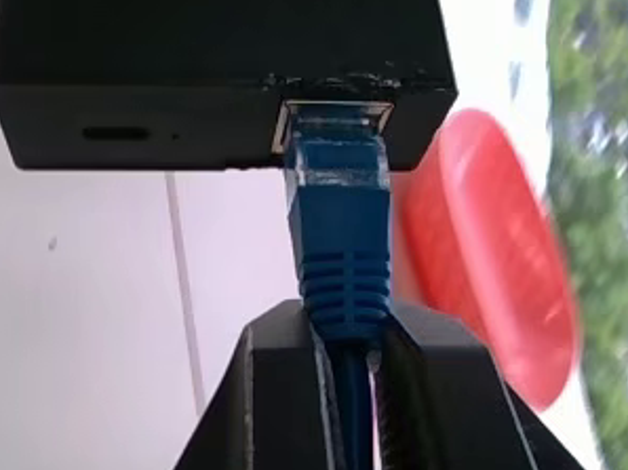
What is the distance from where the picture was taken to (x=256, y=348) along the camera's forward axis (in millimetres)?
81

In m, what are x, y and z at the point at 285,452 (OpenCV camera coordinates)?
(-0.002, 0.018, 0.068)

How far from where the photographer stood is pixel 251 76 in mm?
103

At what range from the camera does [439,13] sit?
0.374 feet

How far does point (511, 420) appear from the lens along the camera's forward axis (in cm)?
7.1

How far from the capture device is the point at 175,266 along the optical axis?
0.261 meters

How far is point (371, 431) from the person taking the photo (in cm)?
8.3

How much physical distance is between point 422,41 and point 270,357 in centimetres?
5.2

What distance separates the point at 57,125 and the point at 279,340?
0.044 metres

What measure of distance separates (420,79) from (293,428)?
0.180ft

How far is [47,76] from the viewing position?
0.097 metres

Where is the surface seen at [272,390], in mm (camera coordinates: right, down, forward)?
(-4, 14, 74)

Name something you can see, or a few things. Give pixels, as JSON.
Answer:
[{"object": "blue Ethernet cable", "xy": [342, 251]}]

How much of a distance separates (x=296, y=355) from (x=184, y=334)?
0.178 meters

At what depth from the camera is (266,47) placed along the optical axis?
0.344ft
